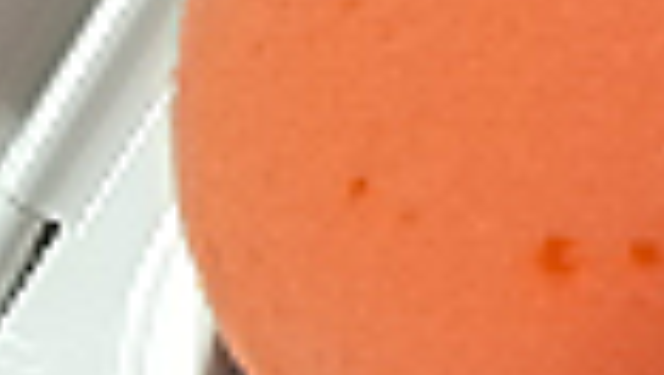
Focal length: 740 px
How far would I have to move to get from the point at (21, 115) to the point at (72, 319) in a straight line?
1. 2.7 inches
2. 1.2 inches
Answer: 1
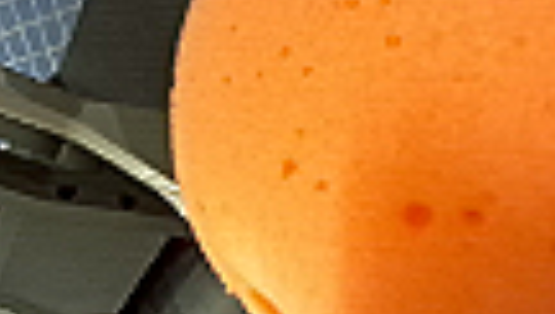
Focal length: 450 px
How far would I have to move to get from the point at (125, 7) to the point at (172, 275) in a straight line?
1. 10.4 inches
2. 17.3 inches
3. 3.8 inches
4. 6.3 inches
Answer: 1
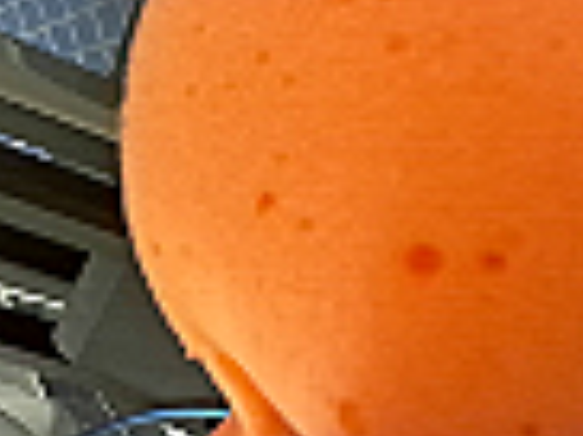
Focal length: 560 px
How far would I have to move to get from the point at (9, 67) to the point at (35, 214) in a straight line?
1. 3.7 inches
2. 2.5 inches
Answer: 2
